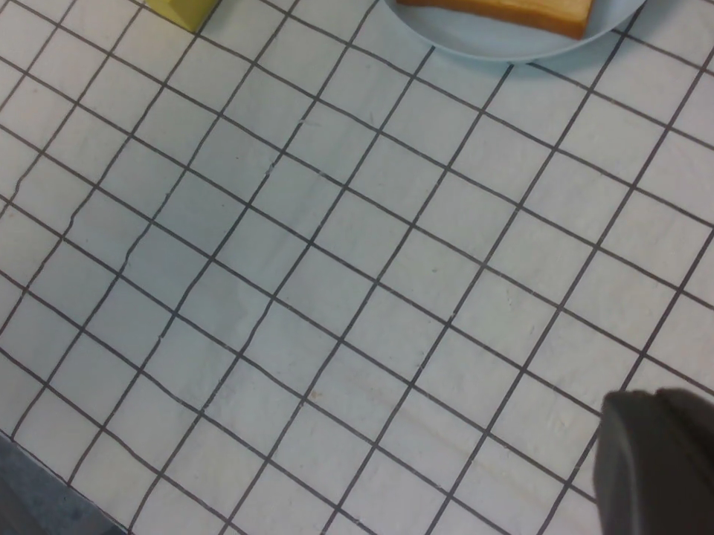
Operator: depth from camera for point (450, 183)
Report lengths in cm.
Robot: 39.9cm.
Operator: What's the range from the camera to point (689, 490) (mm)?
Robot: 85mm.
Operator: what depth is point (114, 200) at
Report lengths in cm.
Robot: 44.3cm.
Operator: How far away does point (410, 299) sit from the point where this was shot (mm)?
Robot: 389mm.
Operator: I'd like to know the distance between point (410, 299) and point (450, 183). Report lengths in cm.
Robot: 7.3cm.
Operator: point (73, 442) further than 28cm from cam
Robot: Yes.
